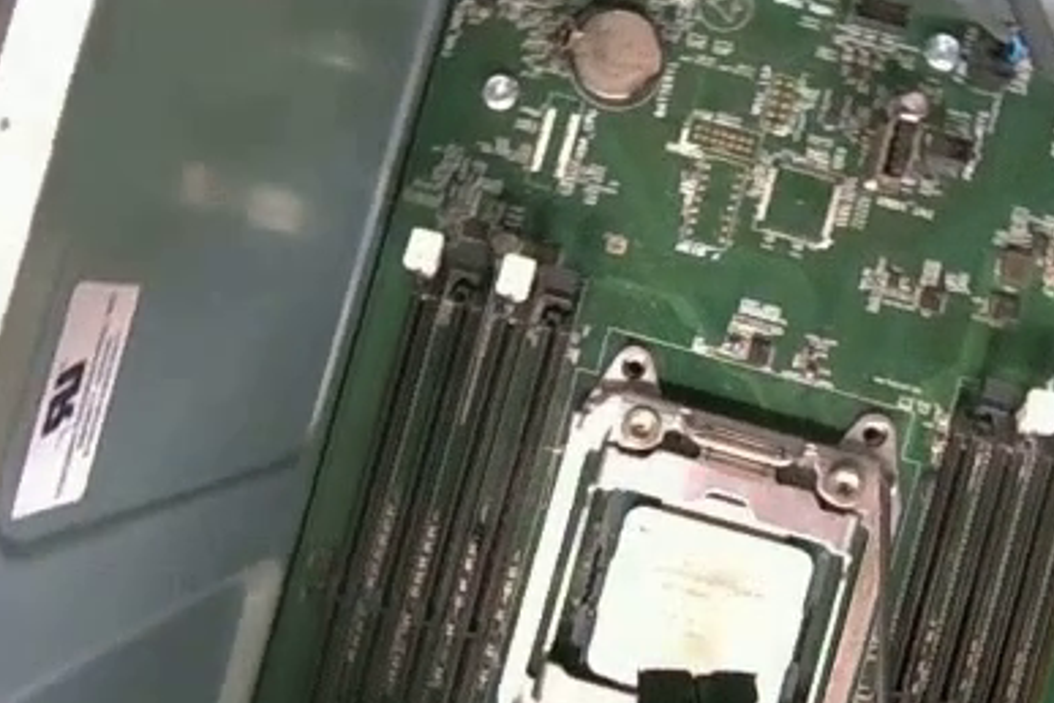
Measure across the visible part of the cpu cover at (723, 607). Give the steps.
Real size ≈ 7.7 cm
Endpoints: (533, 556), (866, 647)
Size in pixels = sqrt((866 - 533)^2 + (647 - 556)^2) = 345 px
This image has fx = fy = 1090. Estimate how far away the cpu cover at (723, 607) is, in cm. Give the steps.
Depth = focal length * real size / size in pixels = 1090 * 7.7 / 345 = 24.3 cm
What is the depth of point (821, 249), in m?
0.24
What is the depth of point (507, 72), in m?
0.25
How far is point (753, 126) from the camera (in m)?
0.25
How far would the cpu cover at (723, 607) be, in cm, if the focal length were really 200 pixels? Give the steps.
Depth = focal length * real size / size in pixels = 200 * 7.7 / 345 = 4.5 cm
